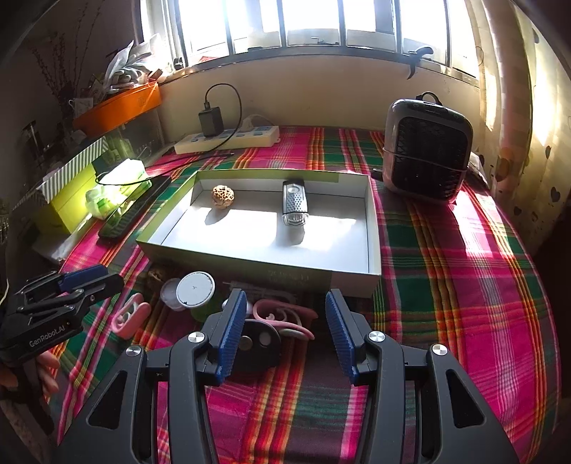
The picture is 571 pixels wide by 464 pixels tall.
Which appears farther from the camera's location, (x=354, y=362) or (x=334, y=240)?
(x=334, y=240)

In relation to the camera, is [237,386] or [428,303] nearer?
[237,386]

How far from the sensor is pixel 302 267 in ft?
0.529

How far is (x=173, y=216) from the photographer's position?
0.858 feet

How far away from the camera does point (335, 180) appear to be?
26.0 centimetres

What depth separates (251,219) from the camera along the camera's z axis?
259mm

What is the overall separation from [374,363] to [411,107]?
0.260 metres

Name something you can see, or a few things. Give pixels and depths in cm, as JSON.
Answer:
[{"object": "box", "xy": [257, 262], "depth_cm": 16.9}, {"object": "pink hooks", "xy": [286, 314], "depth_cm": 15.9}, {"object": "small heater", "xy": [427, 154], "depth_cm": 20.8}, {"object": "black disc", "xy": [257, 343], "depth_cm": 14.0}]

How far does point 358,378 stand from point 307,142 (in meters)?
0.447

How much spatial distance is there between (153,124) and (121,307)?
1.801 ft

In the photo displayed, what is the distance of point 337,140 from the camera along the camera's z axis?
0.432m

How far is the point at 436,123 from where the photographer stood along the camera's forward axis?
0.180 m

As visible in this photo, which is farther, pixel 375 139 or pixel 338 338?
pixel 375 139

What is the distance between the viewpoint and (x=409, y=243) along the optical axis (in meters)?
0.212

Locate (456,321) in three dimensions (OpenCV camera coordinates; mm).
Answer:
(157, 74, 142)

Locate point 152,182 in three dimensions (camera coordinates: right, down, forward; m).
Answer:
(-0.256, -0.111, 0.364)

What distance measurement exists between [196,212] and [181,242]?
0.054 meters

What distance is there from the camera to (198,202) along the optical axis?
29.7 cm
